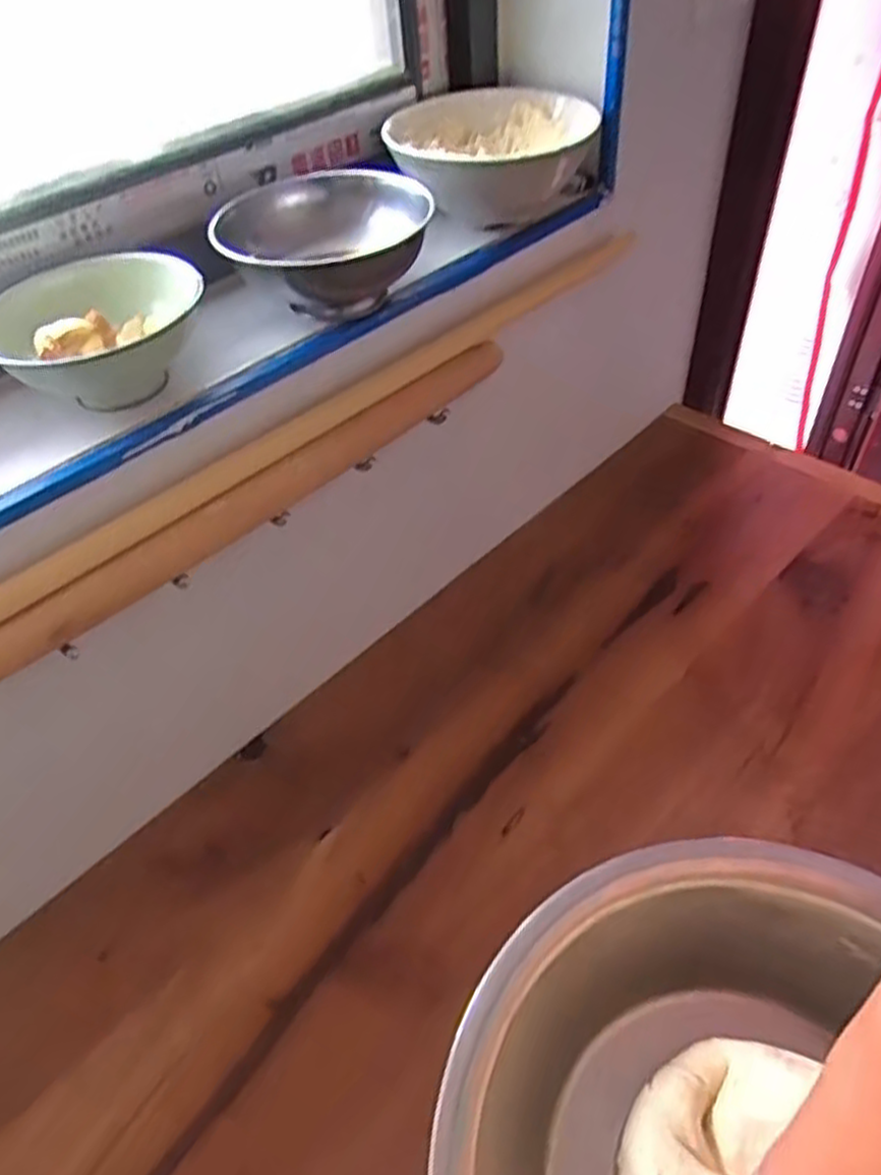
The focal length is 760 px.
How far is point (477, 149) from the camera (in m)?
0.58
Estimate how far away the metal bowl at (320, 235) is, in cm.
53.0
